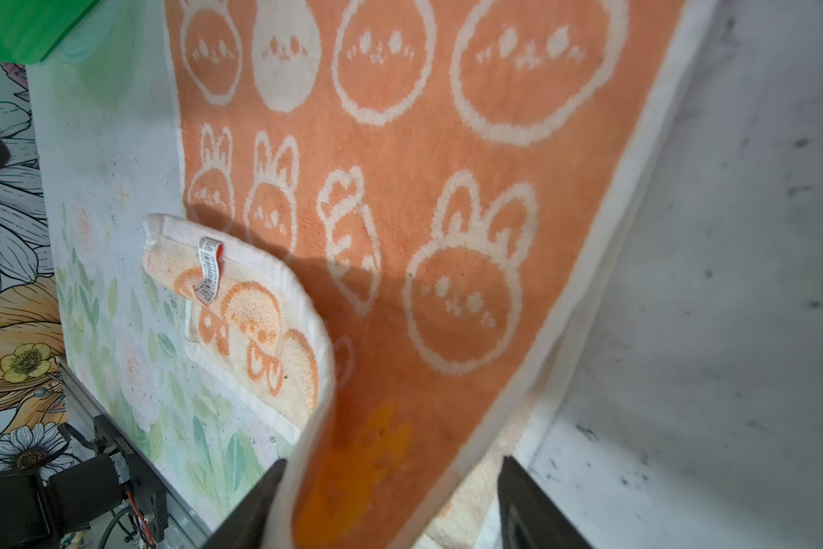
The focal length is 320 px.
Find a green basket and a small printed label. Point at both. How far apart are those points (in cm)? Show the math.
Green basket: pixel (13, 28), depth ≈ 29.7 cm
Small printed label: pixel (209, 247), depth ≈ 18.9 cm
Gap in the image plane ≈ 31.8 cm
Depth gap = 29.7 - 18.9 = 10.8 cm
Distance = sqrt(gap in the image plane^2 + depth gap^2) = sqrt(31.8^2 + 10.8^2) = 33.6 cm
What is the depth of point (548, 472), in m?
0.117
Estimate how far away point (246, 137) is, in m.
0.179
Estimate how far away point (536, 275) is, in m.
0.104
